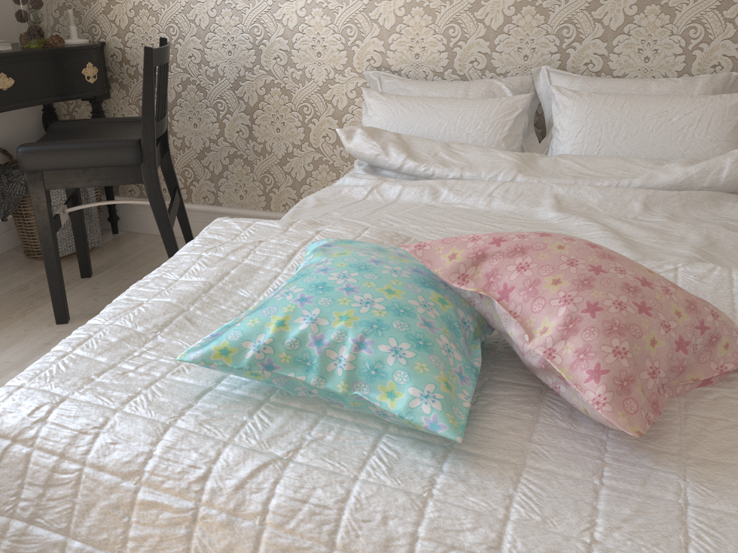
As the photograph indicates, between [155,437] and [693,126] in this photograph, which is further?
[693,126]

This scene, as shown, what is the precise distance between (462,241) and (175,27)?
2.04m

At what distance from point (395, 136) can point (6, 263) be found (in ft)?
5.64

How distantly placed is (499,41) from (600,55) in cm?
32

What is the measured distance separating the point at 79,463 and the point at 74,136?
5.20 ft

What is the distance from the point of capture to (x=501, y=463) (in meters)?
0.75

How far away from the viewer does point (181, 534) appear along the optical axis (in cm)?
76

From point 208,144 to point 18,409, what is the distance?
1.94 meters

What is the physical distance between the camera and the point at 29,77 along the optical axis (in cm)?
228

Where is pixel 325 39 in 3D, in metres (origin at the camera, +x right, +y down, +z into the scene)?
(-0.16, -0.86, 2.33)

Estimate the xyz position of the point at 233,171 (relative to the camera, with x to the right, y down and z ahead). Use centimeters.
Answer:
(-55, -43, 267)

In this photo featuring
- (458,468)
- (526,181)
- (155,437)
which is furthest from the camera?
(526,181)

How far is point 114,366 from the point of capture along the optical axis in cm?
95

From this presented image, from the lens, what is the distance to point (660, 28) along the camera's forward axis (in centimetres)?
198

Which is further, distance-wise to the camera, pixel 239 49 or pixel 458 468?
pixel 239 49

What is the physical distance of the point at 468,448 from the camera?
78 centimetres

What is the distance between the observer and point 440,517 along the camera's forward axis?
2.28 feet

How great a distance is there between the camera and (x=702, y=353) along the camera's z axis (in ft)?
2.86

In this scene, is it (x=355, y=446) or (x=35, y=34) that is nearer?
(x=355, y=446)

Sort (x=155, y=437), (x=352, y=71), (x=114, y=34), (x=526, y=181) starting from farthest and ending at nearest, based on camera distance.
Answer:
(x=114, y=34), (x=352, y=71), (x=526, y=181), (x=155, y=437)

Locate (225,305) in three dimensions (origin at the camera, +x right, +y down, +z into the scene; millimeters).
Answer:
(-237, 46, 1107)

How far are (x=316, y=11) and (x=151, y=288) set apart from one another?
1513mm

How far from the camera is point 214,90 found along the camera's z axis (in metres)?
2.56
